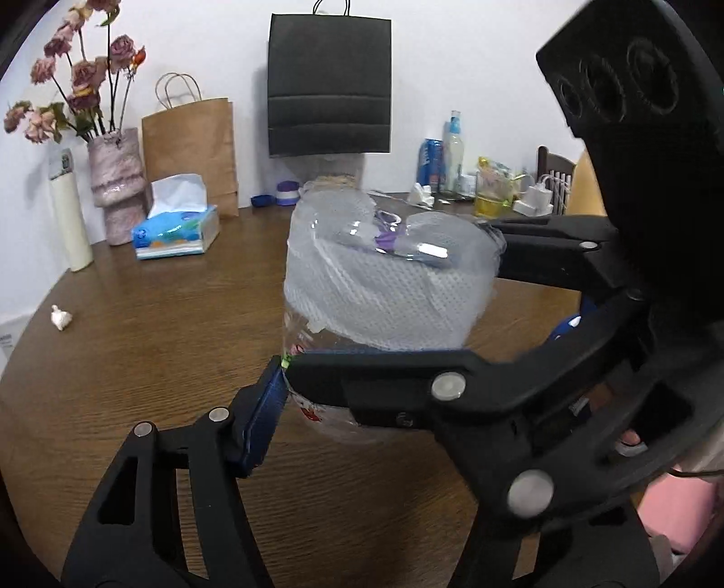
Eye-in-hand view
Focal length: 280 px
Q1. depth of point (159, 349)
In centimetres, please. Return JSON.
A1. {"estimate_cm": 21.2}

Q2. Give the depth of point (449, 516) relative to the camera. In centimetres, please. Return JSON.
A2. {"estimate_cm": 11.5}

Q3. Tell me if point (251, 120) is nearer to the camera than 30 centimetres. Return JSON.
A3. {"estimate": false}

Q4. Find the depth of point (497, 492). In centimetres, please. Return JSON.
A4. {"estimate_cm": 3.1}

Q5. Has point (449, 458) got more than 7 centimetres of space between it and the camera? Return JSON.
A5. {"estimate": true}

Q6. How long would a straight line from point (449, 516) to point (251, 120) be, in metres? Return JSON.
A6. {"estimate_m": 0.717}

